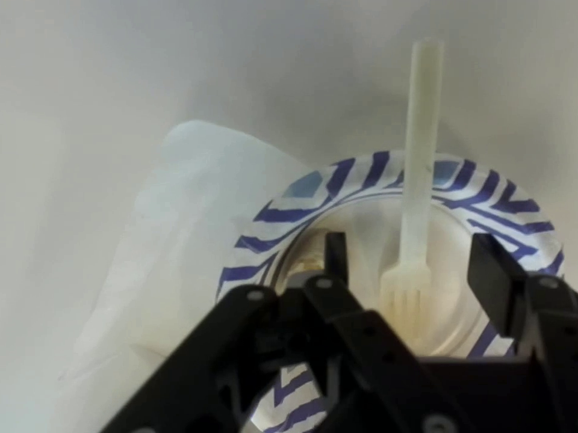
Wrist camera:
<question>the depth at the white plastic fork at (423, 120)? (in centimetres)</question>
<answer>15.1 centimetres</answer>
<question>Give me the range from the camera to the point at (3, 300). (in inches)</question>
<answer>8.6 inches</answer>
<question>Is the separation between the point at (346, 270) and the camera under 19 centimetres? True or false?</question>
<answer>True</answer>
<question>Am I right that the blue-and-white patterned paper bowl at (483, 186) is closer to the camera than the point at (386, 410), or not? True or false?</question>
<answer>False</answer>
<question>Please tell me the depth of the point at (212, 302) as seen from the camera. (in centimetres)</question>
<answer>21.7 centimetres</answer>
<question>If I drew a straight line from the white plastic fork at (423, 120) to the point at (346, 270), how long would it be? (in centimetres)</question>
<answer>6.0 centimetres</answer>
